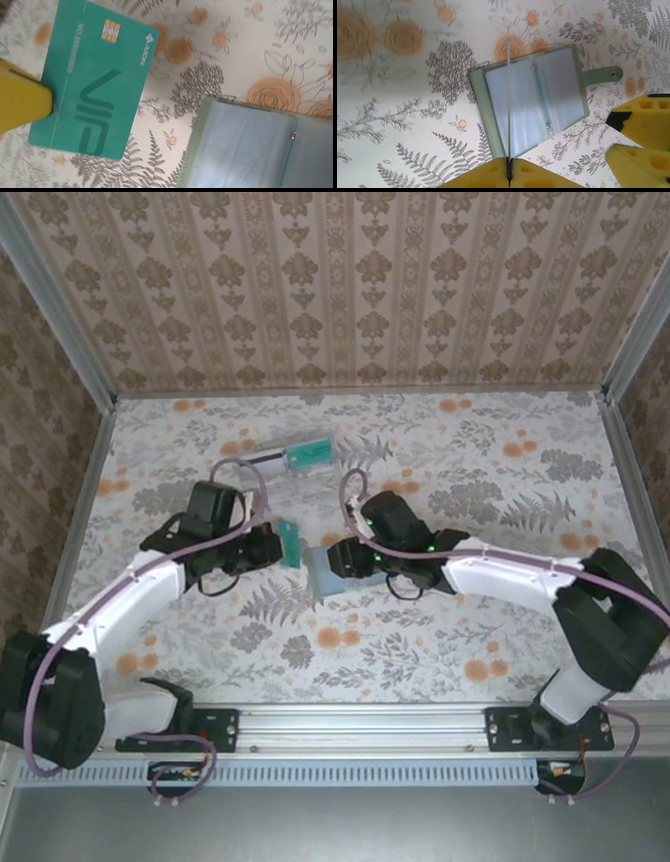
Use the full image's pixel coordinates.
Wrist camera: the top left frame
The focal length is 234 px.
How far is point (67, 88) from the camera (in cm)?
12.7
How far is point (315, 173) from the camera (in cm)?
15.3
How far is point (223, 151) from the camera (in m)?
0.181
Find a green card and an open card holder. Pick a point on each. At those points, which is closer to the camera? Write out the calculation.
Green card: pixel (89, 79), depth ≈ 12.9 cm
Open card holder: pixel (268, 166), depth ≈ 16.6 cm
Depths: 12.9 < 16.6
Closer: green card
